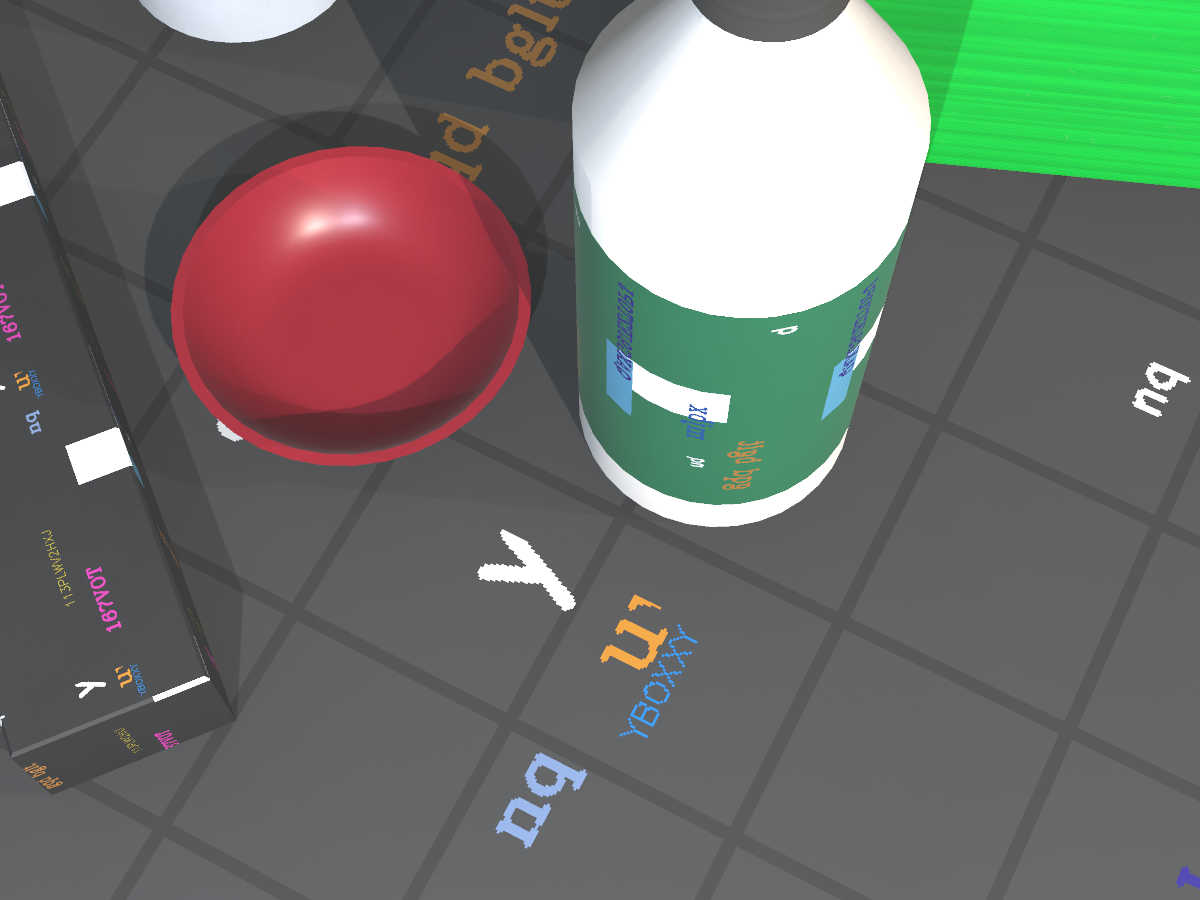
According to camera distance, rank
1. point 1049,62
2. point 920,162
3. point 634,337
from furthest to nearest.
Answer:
point 1049,62 → point 634,337 → point 920,162

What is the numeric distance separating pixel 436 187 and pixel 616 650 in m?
0.129

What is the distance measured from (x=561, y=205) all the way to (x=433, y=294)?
0.044 metres

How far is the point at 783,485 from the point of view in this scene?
46.8cm

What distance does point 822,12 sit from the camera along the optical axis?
1.070 ft

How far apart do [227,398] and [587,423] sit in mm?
89

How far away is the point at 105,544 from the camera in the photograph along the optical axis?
1.457ft

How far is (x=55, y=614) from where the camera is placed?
17.22 inches

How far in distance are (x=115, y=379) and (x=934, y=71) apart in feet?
0.731

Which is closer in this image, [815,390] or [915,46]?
[815,390]

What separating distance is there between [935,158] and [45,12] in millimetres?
251

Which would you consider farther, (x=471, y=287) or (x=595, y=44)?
(x=471, y=287)

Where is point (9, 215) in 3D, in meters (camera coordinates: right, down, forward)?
(-0.145, -0.058, 0.478)

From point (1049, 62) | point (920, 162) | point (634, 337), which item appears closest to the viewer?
point (920, 162)

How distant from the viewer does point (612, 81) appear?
1.195 ft

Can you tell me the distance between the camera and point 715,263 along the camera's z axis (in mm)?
363

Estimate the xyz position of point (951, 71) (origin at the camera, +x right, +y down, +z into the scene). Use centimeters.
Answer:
(8.8, -9.5, 48.7)

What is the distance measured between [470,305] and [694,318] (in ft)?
0.423

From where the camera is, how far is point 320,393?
1.623 feet

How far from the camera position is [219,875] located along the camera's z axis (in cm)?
45.0

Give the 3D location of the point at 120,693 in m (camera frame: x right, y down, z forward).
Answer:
(-0.106, 0.054, 0.430)

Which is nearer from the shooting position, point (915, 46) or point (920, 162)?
point (920, 162)

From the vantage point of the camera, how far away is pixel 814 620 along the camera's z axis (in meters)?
0.475
